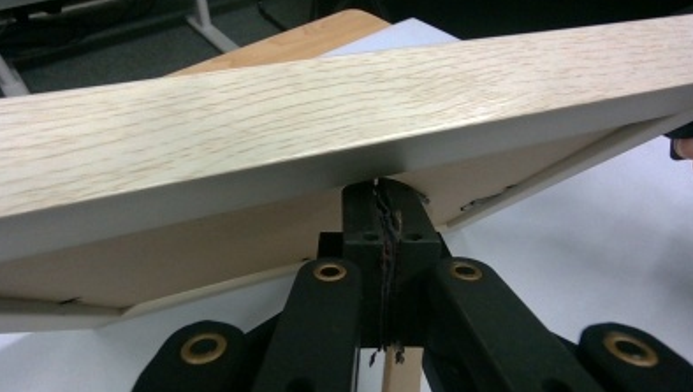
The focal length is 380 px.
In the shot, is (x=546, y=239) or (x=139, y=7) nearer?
(x=546, y=239)

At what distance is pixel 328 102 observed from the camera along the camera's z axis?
0.340ft

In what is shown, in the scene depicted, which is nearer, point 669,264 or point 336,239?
point 336,239

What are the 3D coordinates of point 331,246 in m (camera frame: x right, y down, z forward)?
(-0.004, 0.013, 0.096)

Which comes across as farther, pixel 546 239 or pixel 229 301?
pixel 546 239

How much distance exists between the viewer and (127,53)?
153.5 centimetres

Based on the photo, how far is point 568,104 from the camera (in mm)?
116

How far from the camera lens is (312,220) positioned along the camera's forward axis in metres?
0.171

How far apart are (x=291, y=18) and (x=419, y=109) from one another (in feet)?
6.002

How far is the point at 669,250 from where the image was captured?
29.0 centimetres

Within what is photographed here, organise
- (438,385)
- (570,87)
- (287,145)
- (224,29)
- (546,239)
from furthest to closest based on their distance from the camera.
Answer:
(224,29), (546,239), (570,87), (287,145), (438,385)

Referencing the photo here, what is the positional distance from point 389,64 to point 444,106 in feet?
0.068

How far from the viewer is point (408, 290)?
8.3cm

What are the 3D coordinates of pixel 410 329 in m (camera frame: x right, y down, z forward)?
(0.014, 0.030, 0.084)

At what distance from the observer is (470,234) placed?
0.284m

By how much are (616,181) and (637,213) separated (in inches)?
1.39

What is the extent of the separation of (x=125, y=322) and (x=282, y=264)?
98 mm

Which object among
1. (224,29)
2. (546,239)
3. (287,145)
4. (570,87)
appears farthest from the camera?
(224,29)

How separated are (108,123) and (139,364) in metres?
0.179

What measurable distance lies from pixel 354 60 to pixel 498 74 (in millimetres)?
45

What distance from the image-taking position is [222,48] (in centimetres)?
154.7

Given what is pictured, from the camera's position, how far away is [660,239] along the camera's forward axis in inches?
11.65

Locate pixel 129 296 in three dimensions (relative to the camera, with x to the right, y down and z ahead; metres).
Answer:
(-0.118, 0.054, 0.203)
